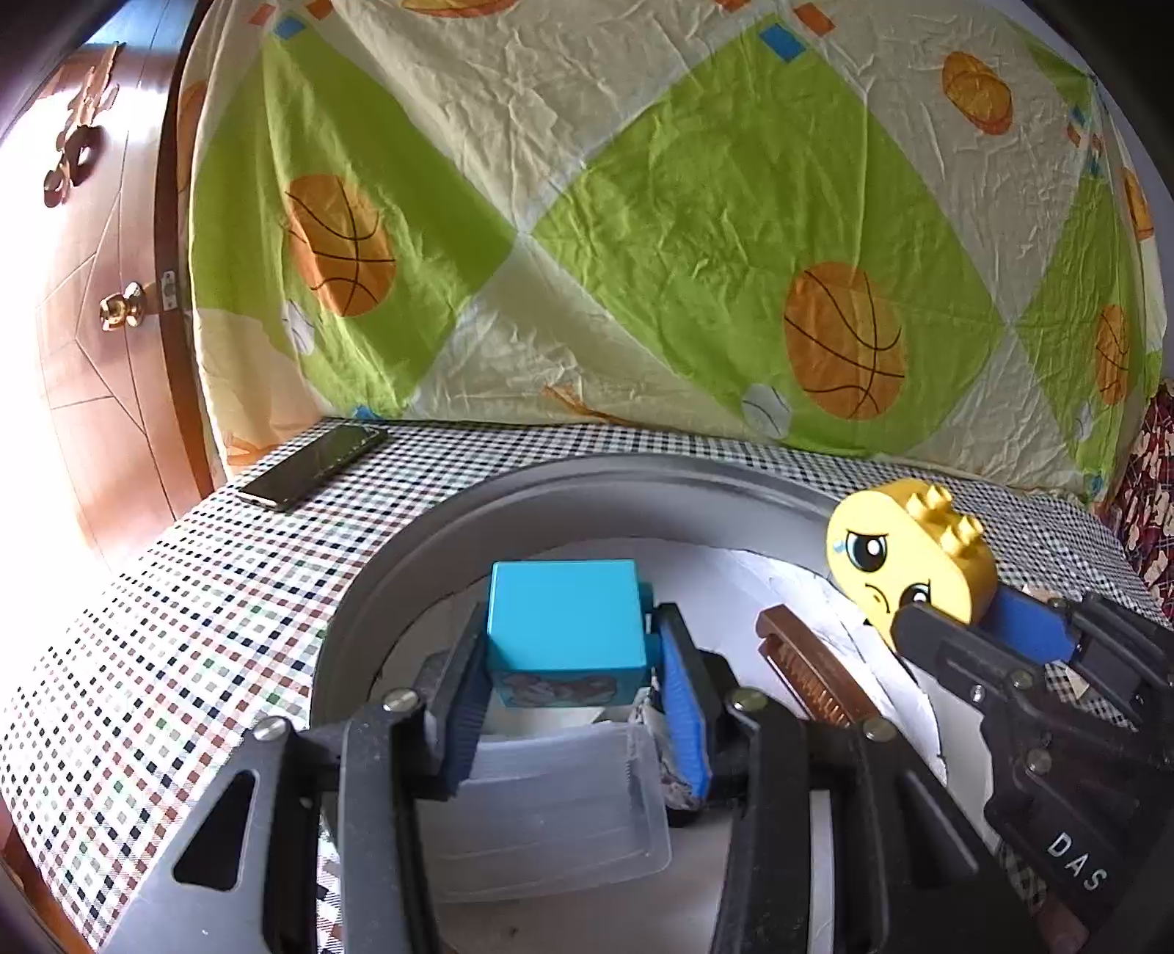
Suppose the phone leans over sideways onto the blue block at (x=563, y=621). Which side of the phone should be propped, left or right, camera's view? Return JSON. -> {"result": "right"}
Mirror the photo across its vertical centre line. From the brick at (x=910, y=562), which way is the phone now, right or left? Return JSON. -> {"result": "right"}
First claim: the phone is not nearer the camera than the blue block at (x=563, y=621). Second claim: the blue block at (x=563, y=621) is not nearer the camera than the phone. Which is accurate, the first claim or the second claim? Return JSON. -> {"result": "the first claim"}
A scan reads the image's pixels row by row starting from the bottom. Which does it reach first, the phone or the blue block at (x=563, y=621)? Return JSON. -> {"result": "the blue block"}
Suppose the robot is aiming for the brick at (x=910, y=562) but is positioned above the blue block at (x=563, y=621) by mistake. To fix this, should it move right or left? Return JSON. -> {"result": "right"}
